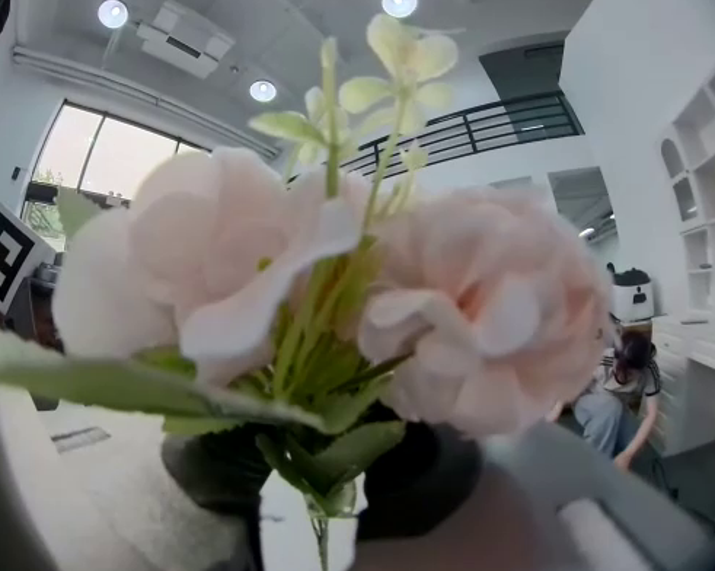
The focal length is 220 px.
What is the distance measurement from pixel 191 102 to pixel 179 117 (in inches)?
16.49

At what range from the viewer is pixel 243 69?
10.006 ft

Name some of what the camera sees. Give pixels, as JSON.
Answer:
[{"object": "blooms", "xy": [469, 308]}]

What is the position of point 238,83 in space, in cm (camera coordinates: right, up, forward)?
(-260.4, 463.8, 335.6)

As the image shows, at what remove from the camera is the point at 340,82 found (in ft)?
12.213

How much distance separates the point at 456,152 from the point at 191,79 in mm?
5607

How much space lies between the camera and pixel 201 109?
3.130m

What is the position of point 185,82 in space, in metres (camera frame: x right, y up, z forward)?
(-3.513, 4.306, 2.624)

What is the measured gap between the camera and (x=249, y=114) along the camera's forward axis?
419.6 cm

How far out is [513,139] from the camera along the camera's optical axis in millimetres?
2531

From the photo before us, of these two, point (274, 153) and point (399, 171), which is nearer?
point (399, 171)

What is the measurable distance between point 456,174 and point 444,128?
0.939 m

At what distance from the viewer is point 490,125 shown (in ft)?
8.673

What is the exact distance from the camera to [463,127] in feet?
9.257

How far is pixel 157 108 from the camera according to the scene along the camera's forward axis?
2517mm

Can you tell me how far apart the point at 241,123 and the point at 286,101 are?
4.257ft

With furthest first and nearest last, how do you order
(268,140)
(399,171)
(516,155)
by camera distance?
(268,140)
(399,171)
(516,155)

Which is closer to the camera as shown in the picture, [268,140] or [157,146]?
[157,146]
